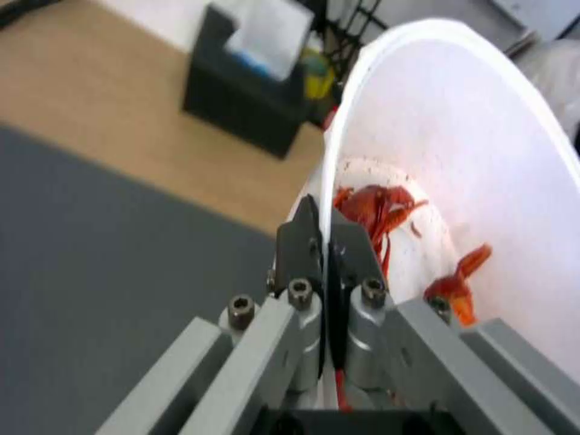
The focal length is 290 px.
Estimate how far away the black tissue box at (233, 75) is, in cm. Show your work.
Physical size ≈ 20.5 cm
Edge pixels: (191, 55), (305, 111)
Apparent size = √((305 − 191)² + (111 − 55)²) = 127 px
Depth = focal length × physical size / apparent size = 290 × 20.5 / 127 = 46.8 cm
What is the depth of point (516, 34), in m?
2.527
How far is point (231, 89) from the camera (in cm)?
48.4
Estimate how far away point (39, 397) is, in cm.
29.3
